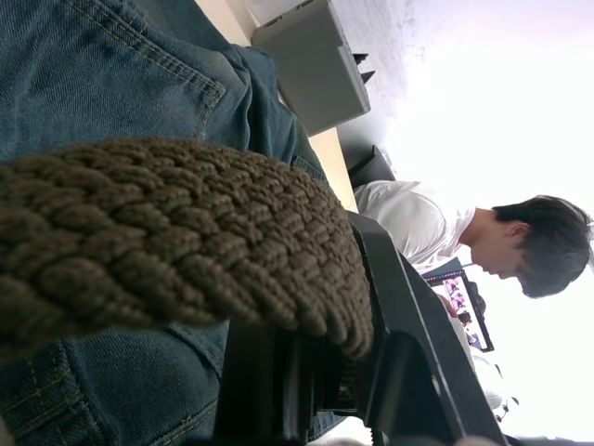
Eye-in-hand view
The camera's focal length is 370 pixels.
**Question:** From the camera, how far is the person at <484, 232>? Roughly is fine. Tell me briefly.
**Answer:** About 35 inches from the camera.

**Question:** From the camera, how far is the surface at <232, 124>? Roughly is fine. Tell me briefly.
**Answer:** About 12 inches from the camera.

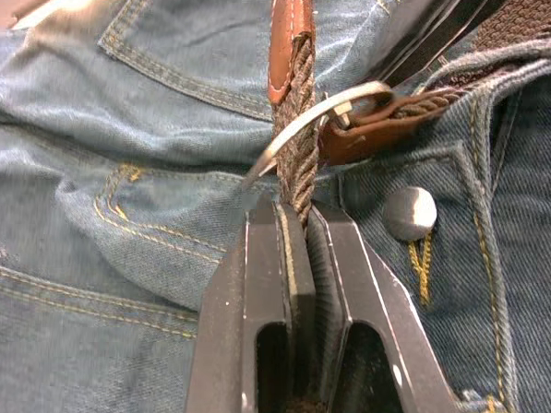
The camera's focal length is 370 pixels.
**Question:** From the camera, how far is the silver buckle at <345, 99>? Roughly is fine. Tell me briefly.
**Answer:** About 3 inches from the camera.

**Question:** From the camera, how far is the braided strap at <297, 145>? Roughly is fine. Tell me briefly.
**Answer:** About 3 inches from the camera.

